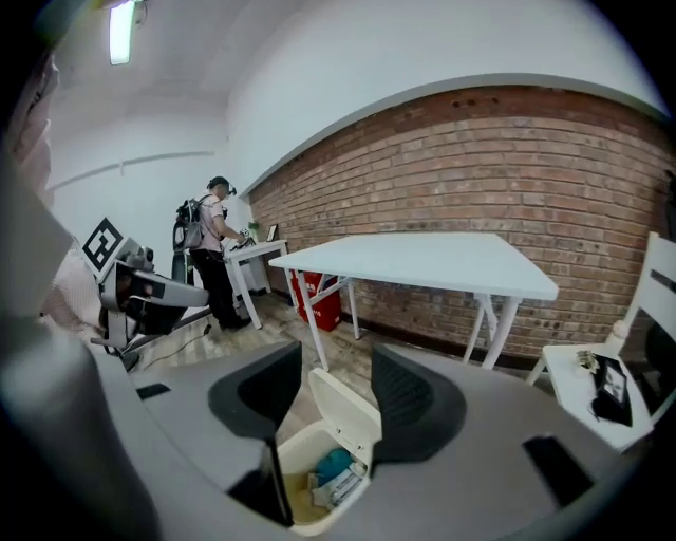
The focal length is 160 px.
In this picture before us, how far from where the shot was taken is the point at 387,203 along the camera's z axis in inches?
32.43

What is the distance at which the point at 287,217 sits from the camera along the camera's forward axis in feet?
4.69

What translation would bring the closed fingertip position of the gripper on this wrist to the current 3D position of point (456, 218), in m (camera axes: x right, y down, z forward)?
(0.550, -0.279, 0.517)

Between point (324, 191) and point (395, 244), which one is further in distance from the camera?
point (324, 191)

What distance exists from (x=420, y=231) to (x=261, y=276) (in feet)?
6.96

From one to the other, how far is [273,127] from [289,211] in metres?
0.76

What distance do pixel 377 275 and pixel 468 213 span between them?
63.0 cm

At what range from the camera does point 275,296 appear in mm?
2060

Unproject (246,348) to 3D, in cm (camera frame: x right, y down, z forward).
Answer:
(-76.6, 67.0, 111.5)

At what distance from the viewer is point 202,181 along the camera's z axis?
1482mm

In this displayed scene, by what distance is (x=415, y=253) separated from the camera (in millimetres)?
417

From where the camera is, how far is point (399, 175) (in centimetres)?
72.9

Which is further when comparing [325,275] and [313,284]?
[313,284]

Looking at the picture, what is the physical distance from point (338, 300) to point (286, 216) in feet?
3.03

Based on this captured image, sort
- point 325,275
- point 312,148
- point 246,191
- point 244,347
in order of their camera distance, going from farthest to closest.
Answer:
point 246,191
point 244,347
point 312,148
point 325,275

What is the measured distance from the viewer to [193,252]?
1.06 metres

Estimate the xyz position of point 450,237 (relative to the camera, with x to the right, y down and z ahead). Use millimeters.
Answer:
(453, -121, 568)

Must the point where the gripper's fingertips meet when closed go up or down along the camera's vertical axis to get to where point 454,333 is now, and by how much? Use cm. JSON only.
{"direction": "down", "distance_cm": 33.5}

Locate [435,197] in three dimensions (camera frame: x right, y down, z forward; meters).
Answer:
(0.458, -0.333, 0.656)

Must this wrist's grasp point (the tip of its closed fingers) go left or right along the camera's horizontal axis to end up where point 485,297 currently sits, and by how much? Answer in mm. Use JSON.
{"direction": "right", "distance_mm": 402}

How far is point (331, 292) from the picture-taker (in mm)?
848

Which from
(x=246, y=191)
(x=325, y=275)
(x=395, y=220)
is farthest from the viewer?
(x=246, y=191)

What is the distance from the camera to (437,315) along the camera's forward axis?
814mm

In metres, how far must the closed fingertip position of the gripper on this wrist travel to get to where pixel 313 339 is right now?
1.20

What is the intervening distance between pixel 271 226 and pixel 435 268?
171.2 centimetres

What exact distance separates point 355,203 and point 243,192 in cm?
155.5

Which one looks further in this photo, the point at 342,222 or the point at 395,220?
the point at 342,222
